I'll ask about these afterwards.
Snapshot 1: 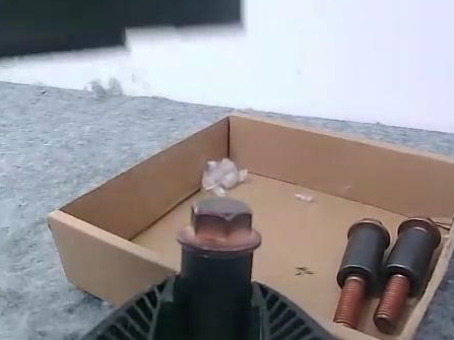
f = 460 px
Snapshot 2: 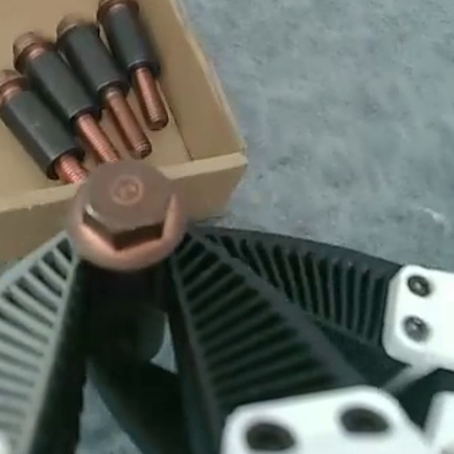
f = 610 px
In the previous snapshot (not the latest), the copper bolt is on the right.
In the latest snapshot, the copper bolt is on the left.
